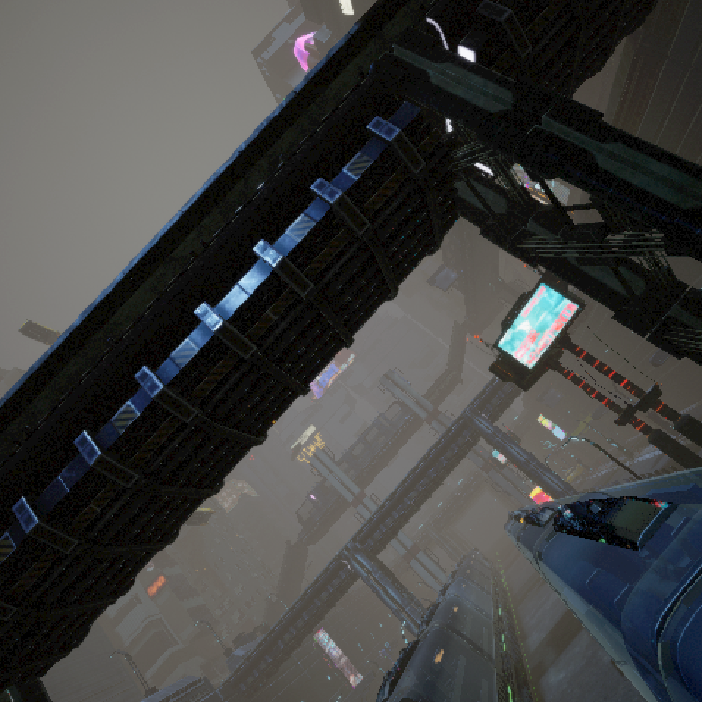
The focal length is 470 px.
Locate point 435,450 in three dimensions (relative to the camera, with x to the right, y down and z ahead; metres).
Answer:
(6.71, 7.88, 36.66)

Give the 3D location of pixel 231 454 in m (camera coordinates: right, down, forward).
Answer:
(-2.22, 1.94, 8.72)

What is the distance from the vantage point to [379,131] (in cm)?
751

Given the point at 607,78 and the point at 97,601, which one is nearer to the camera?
the point at 97,601

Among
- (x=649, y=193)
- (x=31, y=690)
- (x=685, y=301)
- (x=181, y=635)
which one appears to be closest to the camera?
(x=649, y=193)

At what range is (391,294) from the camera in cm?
946

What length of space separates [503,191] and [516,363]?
6.76 m

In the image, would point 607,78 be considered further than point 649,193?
Yes

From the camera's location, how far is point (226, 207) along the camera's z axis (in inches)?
307

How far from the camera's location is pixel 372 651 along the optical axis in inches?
2189

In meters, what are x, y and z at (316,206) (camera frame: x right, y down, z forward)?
(-0.53, -2.27, 7.54)

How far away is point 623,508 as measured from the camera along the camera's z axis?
16.8 feet

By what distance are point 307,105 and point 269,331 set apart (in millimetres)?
3651

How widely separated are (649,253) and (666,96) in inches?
642

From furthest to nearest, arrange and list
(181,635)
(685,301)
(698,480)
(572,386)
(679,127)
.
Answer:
1. (181,635)
2. (572,386)
3. (698,480)
4. (679,127)
5. (685,301)

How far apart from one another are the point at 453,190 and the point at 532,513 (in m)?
10.8

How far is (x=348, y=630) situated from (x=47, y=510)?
58113mm

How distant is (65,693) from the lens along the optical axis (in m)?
36.5

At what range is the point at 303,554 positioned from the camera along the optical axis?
204 ft

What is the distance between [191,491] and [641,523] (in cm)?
692

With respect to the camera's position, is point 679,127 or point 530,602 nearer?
point 679,127

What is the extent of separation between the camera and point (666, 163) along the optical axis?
6168mm

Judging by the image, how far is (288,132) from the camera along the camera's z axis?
7.75 m
